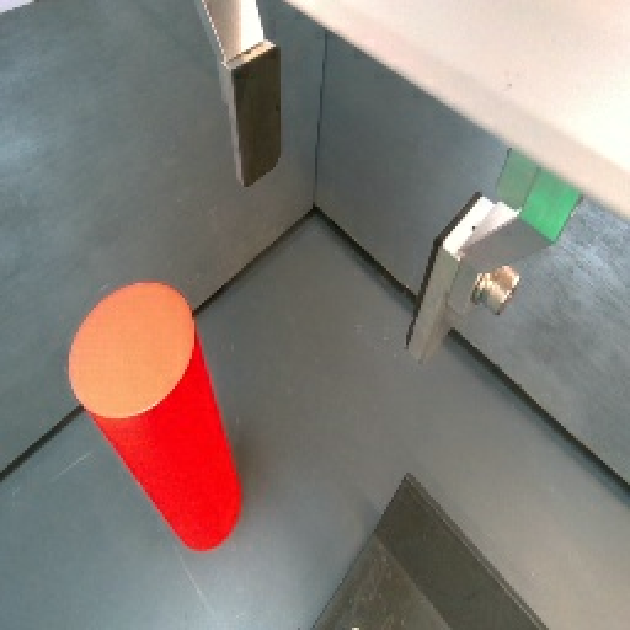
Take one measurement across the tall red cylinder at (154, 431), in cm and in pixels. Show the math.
Actual size ~ 14.2 cm
Edge pixels: (115, 292), (187, 546)
Size in the image = sqrt((187 - 115)**2 + (546 - 292)**2) = 264 px
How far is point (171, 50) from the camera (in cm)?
31.6
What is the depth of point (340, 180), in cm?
39.3
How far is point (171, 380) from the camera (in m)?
0.148
